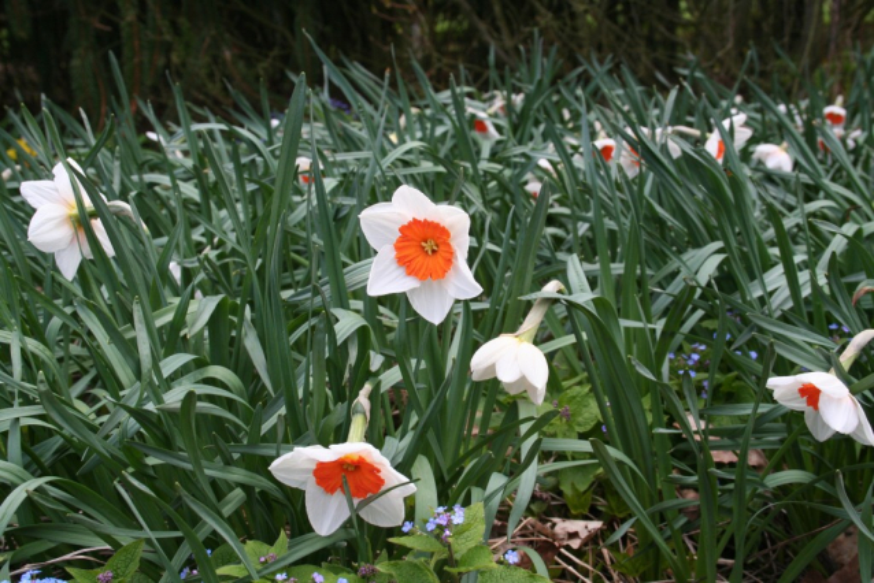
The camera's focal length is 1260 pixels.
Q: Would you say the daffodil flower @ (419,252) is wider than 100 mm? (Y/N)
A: N.
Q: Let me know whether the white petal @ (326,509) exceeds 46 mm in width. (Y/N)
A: N.
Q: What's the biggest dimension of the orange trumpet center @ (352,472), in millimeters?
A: 42 mm.
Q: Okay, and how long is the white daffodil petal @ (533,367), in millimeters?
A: 36 mm.
